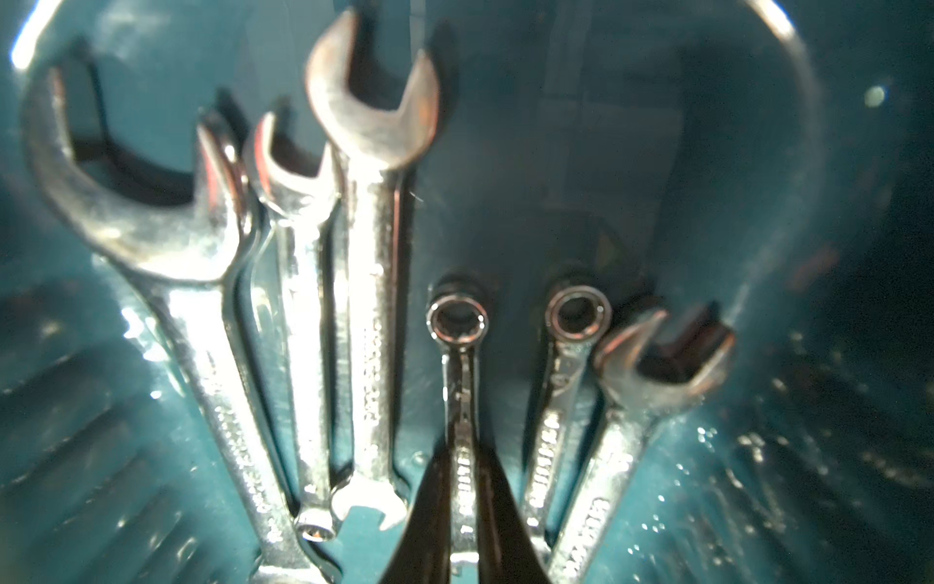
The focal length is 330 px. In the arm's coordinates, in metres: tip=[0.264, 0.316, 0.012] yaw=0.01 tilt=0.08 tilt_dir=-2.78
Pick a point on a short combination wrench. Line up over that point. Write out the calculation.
Short combination wrench: pixel (643, 400)
Spot straight below the gripper: (463, 474)
Error right in the picture ≈ 0.040 m
Error up in the picture ≈ 0.035 m
Picture right, in the arm's axes = (cos(yaw), sin(yaw)) = (cos(0.01), sin(0.01)) = (1.000, 0.010)
Picture up, in the arm's axes = (-sin(yaw), cos(yaw)) = (-0.010, 1.000)
Move = error right × picture right + error up × picture up = 0.040 × (1.000, 0.010) + 0.035 × (-0.010, 1.000) = (0.040, 0.035) m
New position = tip + move = (0.264, 0.316) + (0.040, 0.035) = (0.304, 0.351) m
Distance to move = √(0.040² + 0.035²) = 0.053 m
Lined up before the move (within 0.02 m)? 0.053 ≥ 0.02, so no
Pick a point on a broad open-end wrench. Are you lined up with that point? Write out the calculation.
Broad open-end wrench: pixel (180, 250)
Spot straight below the gripper: (463, 474)
Error right in the picture ≈ -0.055 m
Error up in the picture ≈ 0.066 m
Picture right, in the arm's axes = (cos(yaw), sin(yaw)) = (cos(0.01), sin(0.01)) = (1.000, 0.010)
Picture up, in the arm's axes = (-sin(yaw), cos(yaw)) = (-0.010, 1.000)
Move = error right × picture right + error up × picture up = -0.055 × (1.000, 0.010) + 0.066 × (-0.010, 1.000) = (-0.056, 0.065) m
New position = tip + move = (0.264, 0.316) + (-0.056, 0.065) = (0.208, 0.381) m
Distance to move = √((-0.056)² + 0.065²) = 0.086 m
Lined up (within 0.02 m)? 0.086 ≥ 0.02, so no
